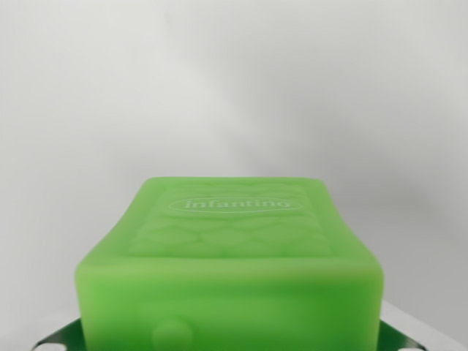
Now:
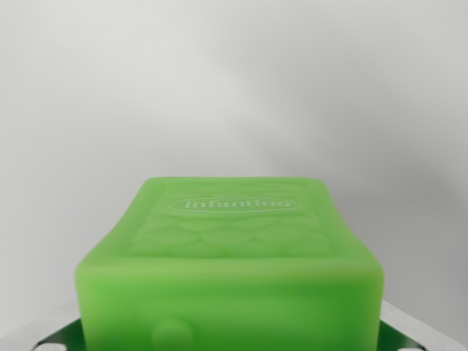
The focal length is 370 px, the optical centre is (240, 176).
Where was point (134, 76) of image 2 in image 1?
[294, 152]
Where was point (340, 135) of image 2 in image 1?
out of view
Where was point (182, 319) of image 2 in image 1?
moved
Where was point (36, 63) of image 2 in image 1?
[195, 132]
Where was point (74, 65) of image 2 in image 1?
[235, 137]
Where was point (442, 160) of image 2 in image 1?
out of view
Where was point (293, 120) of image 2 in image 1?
[451, 205]
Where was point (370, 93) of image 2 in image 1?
out of view
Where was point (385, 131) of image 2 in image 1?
out of view
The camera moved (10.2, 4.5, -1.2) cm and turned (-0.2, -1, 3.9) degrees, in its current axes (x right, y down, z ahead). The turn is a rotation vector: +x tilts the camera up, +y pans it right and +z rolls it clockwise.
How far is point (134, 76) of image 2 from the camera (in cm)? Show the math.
Match in image 1: (294, 152)
Lens distortion: small
Corrected for the turn = (294, 152) rotated by (0.2, 1, -3.9) degrees = (299, 147)
Shift in x = 299 - 134 = 165 px
Pixels from centre = 299 - 240 = 59 px
Depth = (focal length * move right - pixels from centre * move ahead) / shift = (370 * 10.2 - 59 * (-1.2)) / 165 = (3774 - (-70.8)) / 165 = 3844.8 / 165 = 23.3 cm
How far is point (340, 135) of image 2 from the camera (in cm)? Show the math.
Match in image 1: out of view, so can't triangulate
Estimated depth: about 24.7 cm
